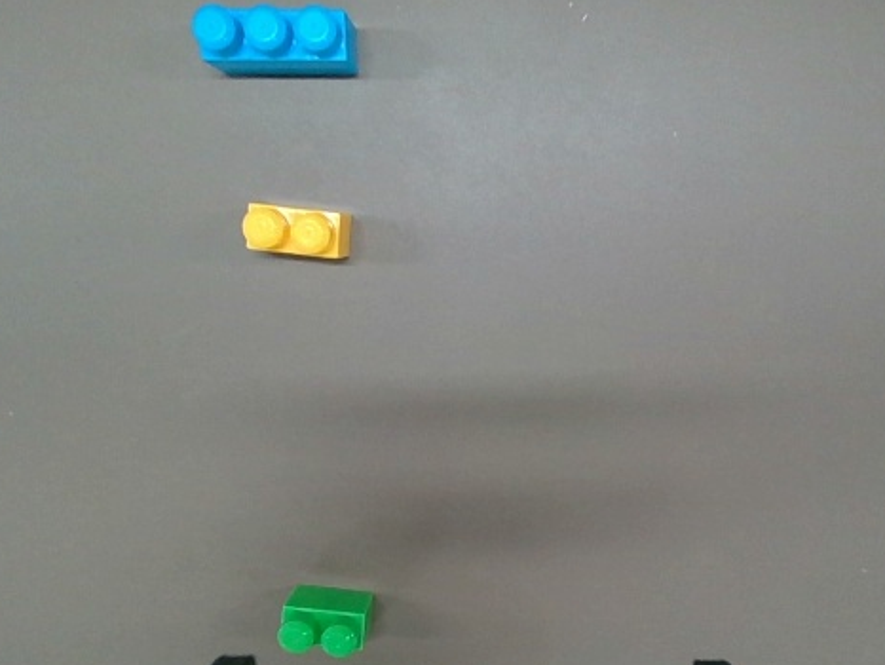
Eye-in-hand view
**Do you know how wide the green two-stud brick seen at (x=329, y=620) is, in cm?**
6.7

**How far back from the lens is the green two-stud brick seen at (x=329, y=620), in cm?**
55.3

